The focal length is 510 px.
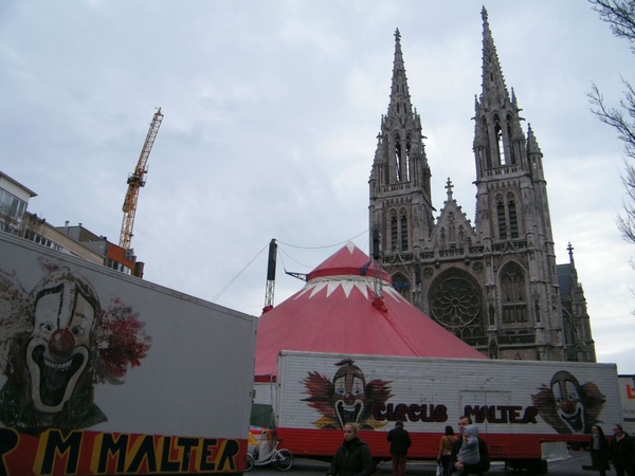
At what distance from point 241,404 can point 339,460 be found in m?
2.98

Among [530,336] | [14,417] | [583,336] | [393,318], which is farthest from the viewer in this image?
[583,336]

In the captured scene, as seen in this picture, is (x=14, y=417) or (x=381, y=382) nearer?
(x=14, y=417)

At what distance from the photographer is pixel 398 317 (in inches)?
825

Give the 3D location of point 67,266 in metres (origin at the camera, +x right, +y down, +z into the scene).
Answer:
(-2.87, 0.32, 5.84)

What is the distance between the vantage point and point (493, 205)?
41312mm

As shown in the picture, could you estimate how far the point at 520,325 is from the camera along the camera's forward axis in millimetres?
37344

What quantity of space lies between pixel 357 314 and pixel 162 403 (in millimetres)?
14128

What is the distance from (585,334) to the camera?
45.5 meters

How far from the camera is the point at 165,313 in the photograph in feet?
22.8

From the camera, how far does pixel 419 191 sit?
44.2 metres

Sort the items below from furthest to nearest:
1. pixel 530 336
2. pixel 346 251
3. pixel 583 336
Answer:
1. pixel 583 336
2. pixel 530 336
3. pixel 346 251

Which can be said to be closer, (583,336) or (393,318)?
(393,318)

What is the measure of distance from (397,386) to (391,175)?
35.1 metres

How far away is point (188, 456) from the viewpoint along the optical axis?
6855mm

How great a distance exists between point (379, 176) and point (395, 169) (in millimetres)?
1675

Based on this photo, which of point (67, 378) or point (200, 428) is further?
point (200, 428)

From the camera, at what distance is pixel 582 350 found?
4297 cm

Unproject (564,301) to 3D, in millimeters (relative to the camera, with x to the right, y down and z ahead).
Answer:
(23782, 6162, 49000)

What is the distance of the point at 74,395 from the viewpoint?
566 cm

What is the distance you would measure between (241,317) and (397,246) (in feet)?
118

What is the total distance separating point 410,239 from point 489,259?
22.2 ft

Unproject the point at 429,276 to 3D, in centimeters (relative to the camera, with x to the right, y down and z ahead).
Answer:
(899, 311, 4100)
